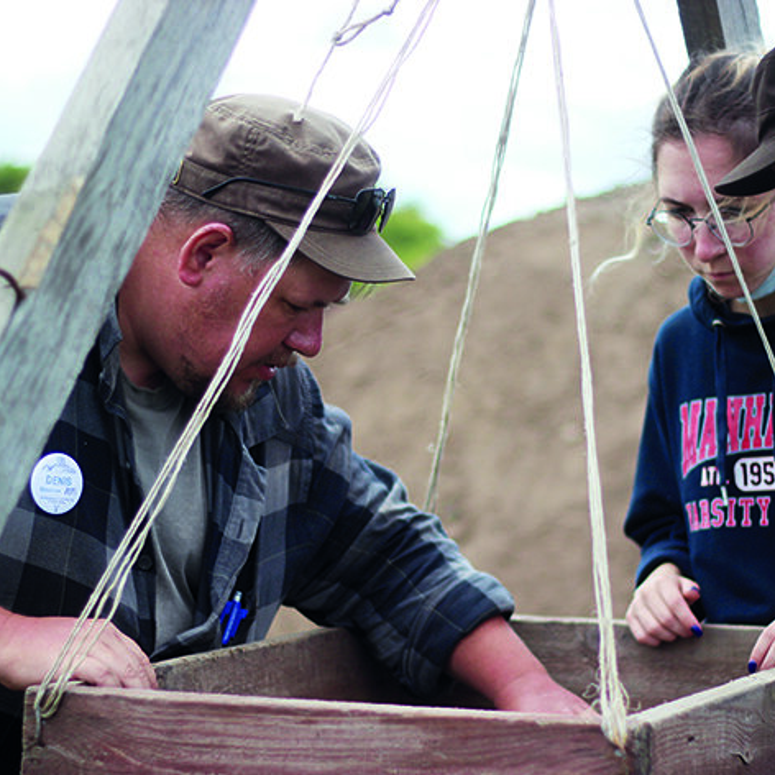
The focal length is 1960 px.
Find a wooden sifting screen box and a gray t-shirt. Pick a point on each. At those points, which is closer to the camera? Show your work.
Wooden sifting screen box: pixel (449, 756), depth ≈ 135.8 cm
Gray t-shirt: pixel (181, 503), depth ≈ 177.9 cm
Comparison: 135.8 < 177.9
Answer: wooden sifting screen box
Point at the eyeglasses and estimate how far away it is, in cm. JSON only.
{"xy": [353, 207], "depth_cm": 177.3}
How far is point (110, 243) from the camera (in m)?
1.254
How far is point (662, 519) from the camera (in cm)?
193.1
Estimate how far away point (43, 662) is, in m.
1.500
